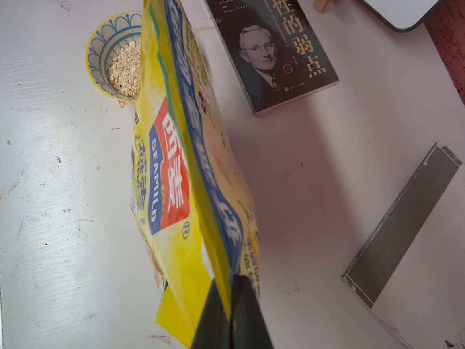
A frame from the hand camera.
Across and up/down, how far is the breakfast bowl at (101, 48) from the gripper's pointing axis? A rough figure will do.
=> Left: 0.16 m; up: 0.03 m.
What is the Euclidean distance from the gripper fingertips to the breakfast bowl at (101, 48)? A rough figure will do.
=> 0.33 m.
